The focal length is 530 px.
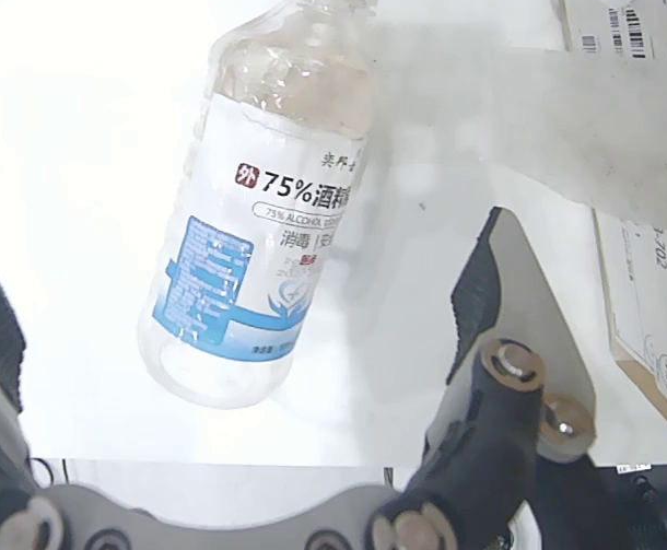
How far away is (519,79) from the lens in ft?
0.719

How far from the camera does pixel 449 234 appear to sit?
24.6cm

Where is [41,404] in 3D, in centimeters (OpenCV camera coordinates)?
(-16.4, 7.6, 28.3)

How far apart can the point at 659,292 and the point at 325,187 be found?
123mm

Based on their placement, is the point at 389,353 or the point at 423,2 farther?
the point at 389,353

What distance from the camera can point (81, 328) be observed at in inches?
10.34

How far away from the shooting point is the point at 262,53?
0.511 feet

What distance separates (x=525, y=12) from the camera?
8.19 inches

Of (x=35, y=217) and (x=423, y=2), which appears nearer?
(x=423, y=2)

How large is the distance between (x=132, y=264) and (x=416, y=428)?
0.537 ft

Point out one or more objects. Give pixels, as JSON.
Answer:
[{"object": "clear bottle", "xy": [259, 175]}]

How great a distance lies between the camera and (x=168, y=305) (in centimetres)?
19.0

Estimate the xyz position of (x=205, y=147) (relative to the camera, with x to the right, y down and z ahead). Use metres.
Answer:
(-0.043, -0.043, 0.170)

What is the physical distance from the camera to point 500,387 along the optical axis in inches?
3.73

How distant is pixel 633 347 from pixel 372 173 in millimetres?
127

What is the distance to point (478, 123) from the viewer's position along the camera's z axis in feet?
0.740

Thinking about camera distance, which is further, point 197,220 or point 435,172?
point 435,172

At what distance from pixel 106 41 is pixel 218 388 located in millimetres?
154
